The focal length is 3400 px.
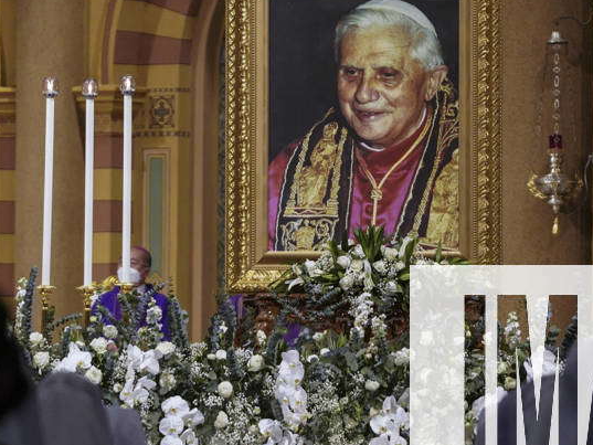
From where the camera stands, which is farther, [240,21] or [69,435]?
[240,21]

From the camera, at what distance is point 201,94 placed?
23270 millimetres

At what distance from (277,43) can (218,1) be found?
3761 millimetres

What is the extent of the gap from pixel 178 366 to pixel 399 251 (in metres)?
2.08

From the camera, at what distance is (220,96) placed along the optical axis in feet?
77.4

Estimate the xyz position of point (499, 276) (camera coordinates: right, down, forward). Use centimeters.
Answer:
(110, 29, 1839)

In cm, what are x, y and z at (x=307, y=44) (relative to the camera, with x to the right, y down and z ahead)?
(6, -103, 1968)

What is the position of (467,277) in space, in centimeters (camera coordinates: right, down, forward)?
(67, 22, 1336)

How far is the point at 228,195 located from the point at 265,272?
20.0 inches

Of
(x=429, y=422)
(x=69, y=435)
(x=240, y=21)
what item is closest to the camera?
(x=69, y=435)

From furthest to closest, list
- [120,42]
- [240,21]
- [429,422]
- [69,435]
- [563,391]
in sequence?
[120,42] > [240,21] > [429,422] > [563,391] > [69,435]

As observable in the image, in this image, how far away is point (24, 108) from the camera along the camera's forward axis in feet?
72.8

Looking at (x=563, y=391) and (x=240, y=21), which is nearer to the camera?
(x=563, y=391)

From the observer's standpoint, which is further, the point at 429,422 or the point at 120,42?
the point at 120,42

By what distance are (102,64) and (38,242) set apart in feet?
4.54

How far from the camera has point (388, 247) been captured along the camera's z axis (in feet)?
42.3

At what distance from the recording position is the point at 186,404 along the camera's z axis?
1074 cm

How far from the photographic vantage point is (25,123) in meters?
22.1

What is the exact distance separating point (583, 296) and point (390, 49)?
18.7ft

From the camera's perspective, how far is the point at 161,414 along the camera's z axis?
36.0 ft

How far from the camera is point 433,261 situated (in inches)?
587

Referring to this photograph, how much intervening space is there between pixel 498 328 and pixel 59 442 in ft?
17.1

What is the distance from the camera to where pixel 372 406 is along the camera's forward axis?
35.9 ft
